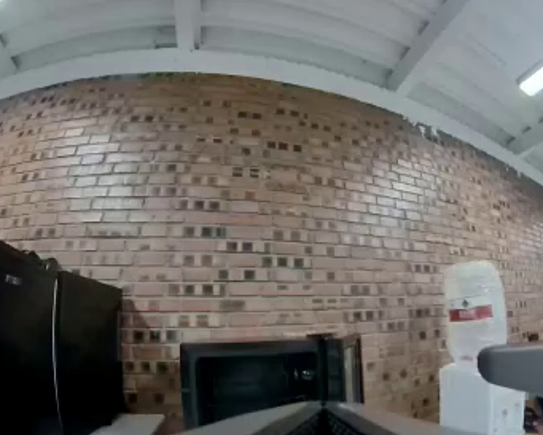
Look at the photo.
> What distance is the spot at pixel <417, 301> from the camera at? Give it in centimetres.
Approx. 101 centimeters
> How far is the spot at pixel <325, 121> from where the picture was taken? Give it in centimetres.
Approx. 137 centimeters
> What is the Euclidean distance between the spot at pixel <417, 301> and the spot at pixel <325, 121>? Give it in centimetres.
Approx. 111 centimeters
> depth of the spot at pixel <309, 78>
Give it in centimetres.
Approx. 151 centimeters
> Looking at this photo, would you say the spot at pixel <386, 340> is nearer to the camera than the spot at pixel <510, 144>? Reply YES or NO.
YES
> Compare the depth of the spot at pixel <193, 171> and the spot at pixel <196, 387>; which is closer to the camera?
The spot at pixel <196, 387>
